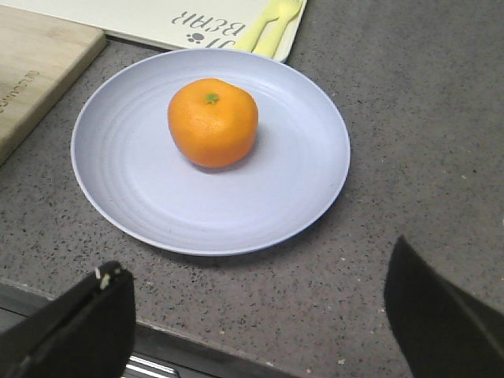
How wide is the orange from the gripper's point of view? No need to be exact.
My estimate is 70 mm.
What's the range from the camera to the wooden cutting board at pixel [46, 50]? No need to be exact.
About 390 mm from the camera.
